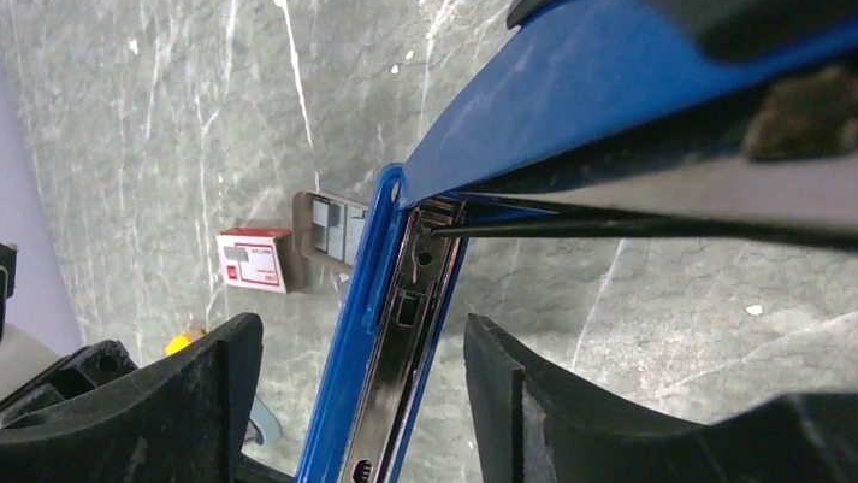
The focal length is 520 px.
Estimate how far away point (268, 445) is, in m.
0.425
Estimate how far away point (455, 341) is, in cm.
27.2
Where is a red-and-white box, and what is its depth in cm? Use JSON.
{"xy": [258, 255], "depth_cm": 33.9}
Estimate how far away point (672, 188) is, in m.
0.064
